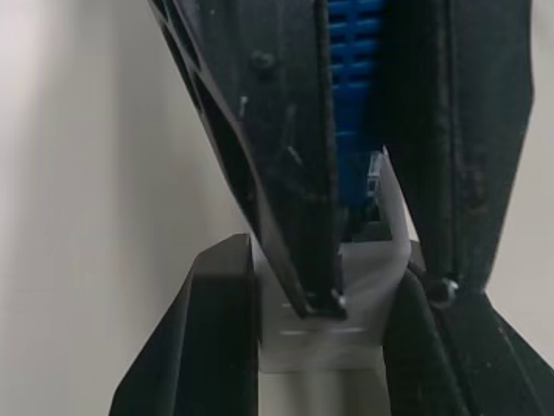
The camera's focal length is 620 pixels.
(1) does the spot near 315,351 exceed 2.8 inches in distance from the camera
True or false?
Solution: True.
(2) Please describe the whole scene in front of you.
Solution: Dark, angular gripper parts reach in from the top and bottom of the view, with a blue grid-patterned part between the upper ones. Between them, near the middle, is a pale grey or whitish object that looks blurry and partly hidden. The background is a plain, light-coloured surface with soft shadows.
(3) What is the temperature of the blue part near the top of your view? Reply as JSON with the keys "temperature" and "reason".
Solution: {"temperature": null, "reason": "A photo can't show how warm or cold the part is, so I can't tell."}
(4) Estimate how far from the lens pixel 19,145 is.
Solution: 5.4 inches.
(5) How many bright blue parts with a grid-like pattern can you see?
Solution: I can see one bright blue part with a grid-like pattern.
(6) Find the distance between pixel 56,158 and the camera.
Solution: 5.3 inches.
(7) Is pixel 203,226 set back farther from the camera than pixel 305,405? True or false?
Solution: True.
